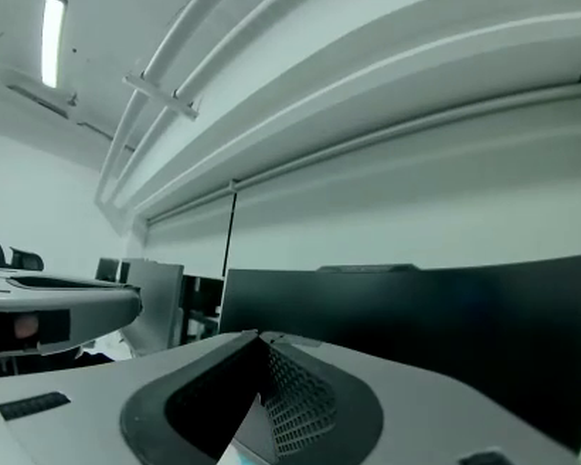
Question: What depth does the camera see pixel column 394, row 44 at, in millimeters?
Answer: ~598 mm.

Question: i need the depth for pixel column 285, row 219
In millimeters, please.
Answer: ~995 mm.

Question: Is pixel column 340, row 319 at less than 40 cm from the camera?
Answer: Yes.

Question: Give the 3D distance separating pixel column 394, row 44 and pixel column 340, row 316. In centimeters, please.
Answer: ~91.1 cm.

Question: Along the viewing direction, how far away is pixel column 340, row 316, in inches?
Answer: ~9.9 in.

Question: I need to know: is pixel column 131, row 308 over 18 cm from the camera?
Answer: No.

